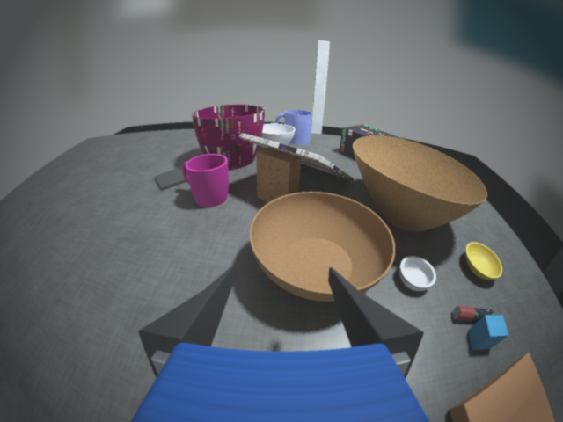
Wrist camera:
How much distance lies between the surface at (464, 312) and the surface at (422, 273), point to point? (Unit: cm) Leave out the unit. 8.6
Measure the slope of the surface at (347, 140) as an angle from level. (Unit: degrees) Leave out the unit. 90
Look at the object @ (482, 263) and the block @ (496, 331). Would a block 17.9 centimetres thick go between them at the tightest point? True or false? false
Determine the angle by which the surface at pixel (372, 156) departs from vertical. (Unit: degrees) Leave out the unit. 32
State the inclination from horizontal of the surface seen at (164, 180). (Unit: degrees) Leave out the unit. 0
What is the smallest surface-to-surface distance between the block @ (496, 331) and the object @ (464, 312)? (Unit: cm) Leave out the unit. 0.9
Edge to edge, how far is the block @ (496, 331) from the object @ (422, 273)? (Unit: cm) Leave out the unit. 8.3
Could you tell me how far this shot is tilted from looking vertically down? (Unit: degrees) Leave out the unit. 54
